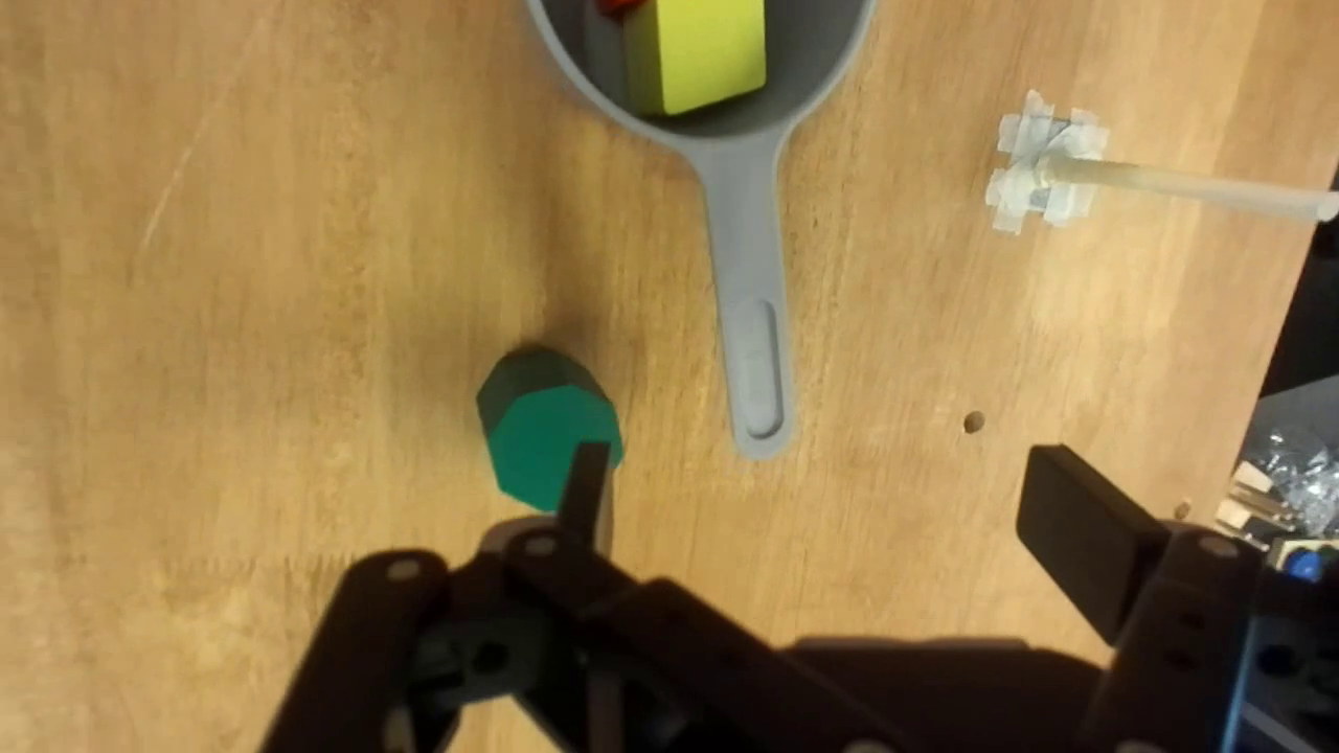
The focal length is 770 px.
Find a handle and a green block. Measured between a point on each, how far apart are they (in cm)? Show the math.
Handle: at (736, 165), depth ≈ 18.5 cm
Green block: at (546, 409), depth ≈ 21.0 cm
Gap in the image plane ≈ 7.8 cm
Depth gap = 21.0 - 18.5 = 2.5 cm
Distance = sqrt(gap in the image plane^2 + depth gap^2) = sqrt(7.8^2 + 2.5^2) = 8.2 cm
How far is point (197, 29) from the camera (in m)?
0.20
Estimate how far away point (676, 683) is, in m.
0.08
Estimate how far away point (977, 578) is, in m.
0.33
